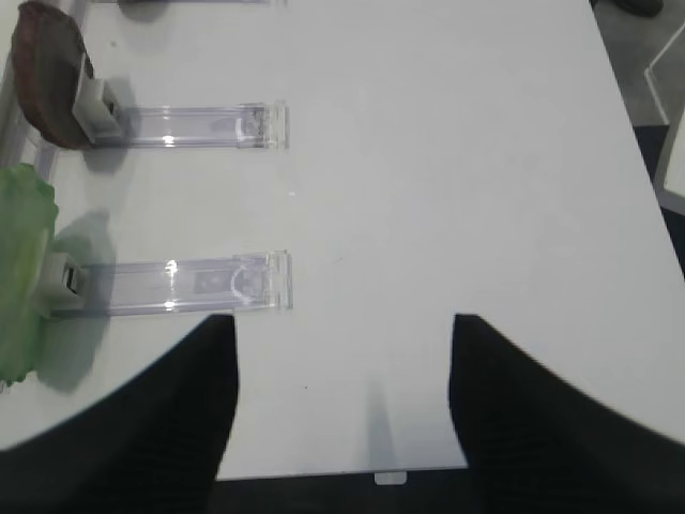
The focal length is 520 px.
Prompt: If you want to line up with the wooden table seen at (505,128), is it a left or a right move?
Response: Not in view

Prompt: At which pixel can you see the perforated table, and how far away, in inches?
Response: Not visible

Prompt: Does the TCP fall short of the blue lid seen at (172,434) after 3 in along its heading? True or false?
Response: Blue lid not found

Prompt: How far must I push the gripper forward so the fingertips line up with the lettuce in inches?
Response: 6.0 in

